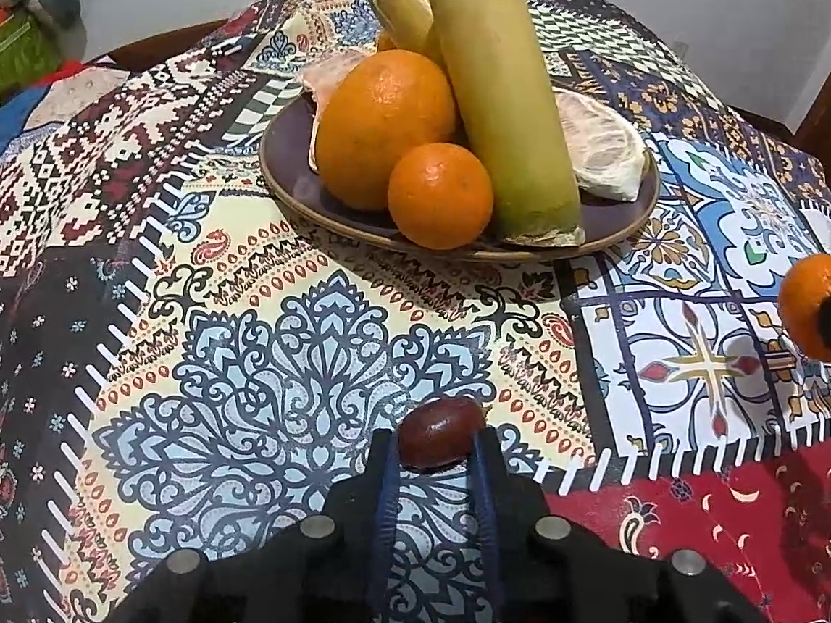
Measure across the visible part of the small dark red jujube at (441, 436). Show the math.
Real span ≈ 1.9 cm
Edges: (431, 401), (450, 464)
Span in the image = sqrt((450 - 431)^2 + (464 - 401)^2) = 66 px
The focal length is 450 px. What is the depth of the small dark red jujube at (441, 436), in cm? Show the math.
Distance = focal length * real span / span in the image = 450 * 1.9 / 66 = 13.0 cm
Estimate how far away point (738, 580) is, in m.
0.103
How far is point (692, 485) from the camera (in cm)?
12.4
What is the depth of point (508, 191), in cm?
13.6
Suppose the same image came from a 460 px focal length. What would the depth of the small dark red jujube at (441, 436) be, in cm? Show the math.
Distance = focal length * real span / span in the image = 460 * 1.9 / 66 = 13.2 cm
